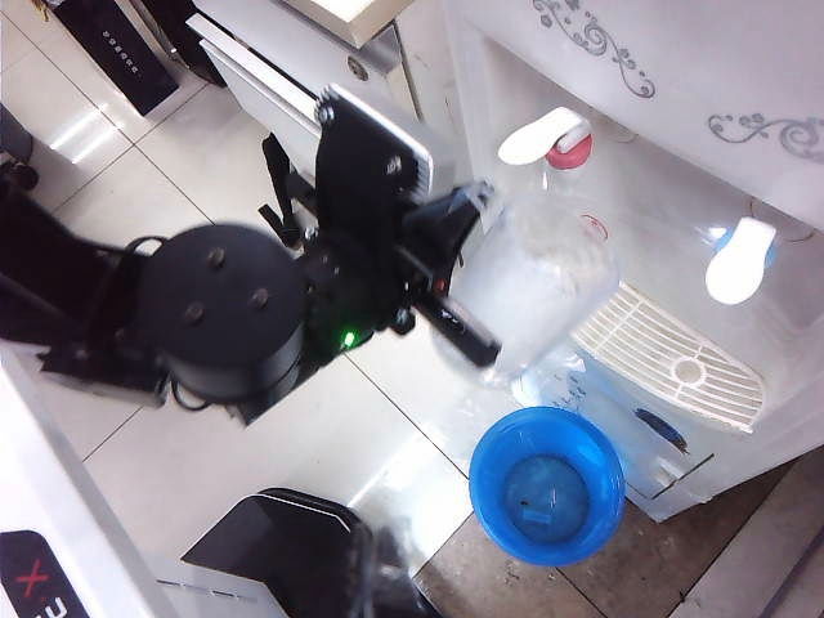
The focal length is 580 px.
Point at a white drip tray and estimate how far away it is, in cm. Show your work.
Location: (631, 334)
Edge pixels: (653, 394), (696, 332)
Span in pixels = √((696 − 653)² + (394 − 332)²) = 75 px
Real span ≈ 5.9 cm
Depth = focal length × real span / span in pixels = 580 × 5.9 / 75 = 45.6 cm
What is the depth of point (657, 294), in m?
0.447
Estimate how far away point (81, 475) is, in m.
0.330
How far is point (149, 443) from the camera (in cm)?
119.3
